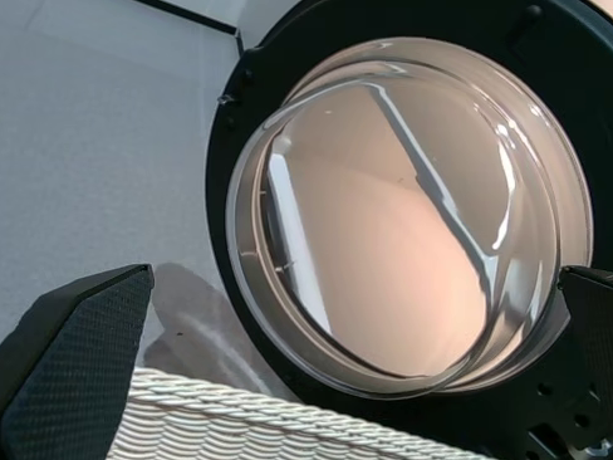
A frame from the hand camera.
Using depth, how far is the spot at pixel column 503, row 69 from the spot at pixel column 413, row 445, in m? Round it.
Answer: Just about 0.23 m.
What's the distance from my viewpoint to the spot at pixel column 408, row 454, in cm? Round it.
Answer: Estimated at 28 cm.
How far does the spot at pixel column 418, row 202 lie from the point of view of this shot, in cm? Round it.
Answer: 34 cm, roughly.
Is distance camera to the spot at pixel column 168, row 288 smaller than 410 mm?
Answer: No
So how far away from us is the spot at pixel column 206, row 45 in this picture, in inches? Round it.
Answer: The depth is 57 in.
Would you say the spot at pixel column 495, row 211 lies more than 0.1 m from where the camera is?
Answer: Yes
